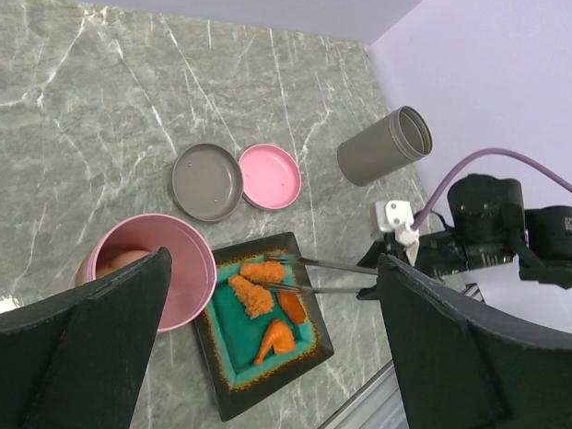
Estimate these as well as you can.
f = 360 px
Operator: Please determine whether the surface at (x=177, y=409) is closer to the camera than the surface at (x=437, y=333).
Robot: No
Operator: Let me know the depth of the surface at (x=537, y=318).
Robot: 0.856 m
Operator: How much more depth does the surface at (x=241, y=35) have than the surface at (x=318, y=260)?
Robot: 0.091 m
